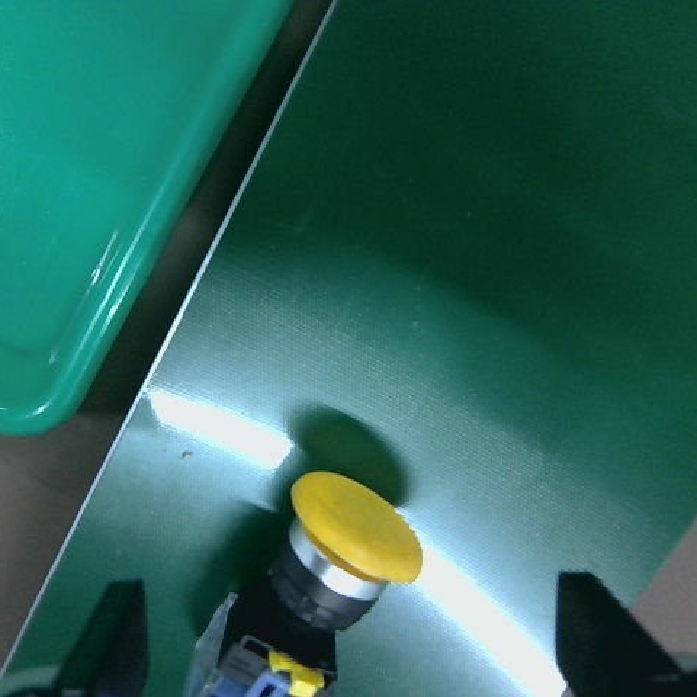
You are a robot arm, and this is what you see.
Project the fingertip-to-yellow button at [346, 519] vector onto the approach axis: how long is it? 0.5 inches.
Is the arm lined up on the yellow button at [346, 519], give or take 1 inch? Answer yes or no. Yes.
